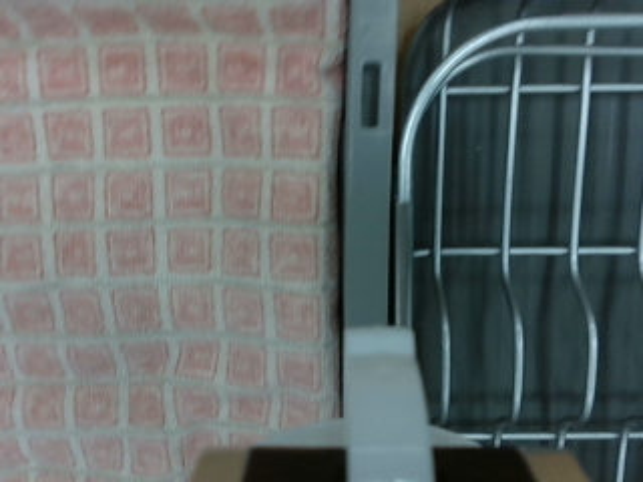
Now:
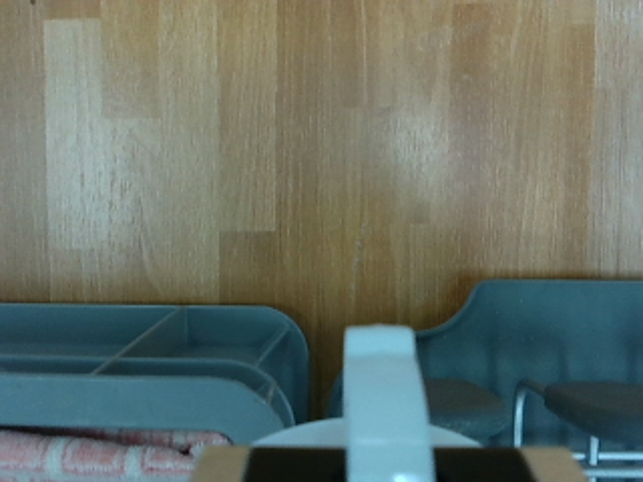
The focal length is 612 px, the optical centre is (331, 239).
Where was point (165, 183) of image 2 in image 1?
out of view
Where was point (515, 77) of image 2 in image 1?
out of view
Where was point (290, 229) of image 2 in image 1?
out of view
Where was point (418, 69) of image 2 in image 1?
out of view
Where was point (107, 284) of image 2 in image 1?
out of view
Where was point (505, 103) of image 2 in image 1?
out of view
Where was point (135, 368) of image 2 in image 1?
out of view
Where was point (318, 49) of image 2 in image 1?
out of view
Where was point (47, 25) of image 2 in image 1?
out of view
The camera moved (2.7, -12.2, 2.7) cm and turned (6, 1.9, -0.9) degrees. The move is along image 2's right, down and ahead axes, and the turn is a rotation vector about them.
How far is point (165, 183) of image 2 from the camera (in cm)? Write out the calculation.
Match in image 1: out of view, so can't triangulate
Depth by eye ≈ 29.2 cm
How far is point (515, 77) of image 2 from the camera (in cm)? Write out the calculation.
Match in image 1: out of view, so can't triangulate
Depth by eye ≈ 28.6 cm
